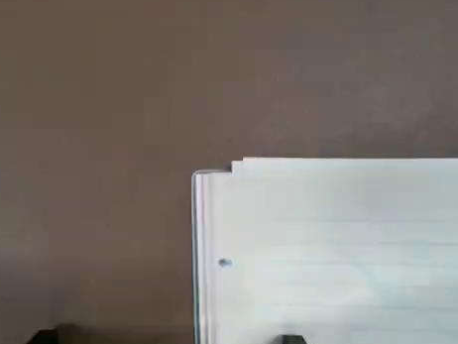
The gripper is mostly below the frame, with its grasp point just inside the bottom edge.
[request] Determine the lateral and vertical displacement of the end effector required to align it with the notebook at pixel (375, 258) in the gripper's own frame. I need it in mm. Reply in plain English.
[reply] I'd say 76 mm to the right and 36 mm up.
